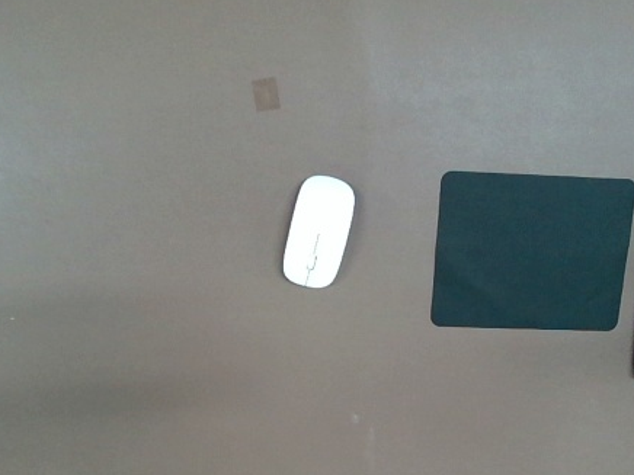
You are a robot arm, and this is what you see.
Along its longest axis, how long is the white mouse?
around 4.4 inches

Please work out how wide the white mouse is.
around 2.2 inches

